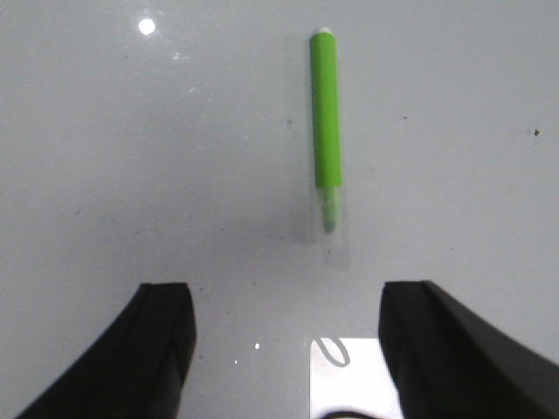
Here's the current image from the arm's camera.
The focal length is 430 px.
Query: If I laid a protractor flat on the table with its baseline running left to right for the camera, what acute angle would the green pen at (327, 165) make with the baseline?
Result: roughly 89°
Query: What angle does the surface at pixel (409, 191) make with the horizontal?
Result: roughly 0°
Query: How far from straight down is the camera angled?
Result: roughly 7°
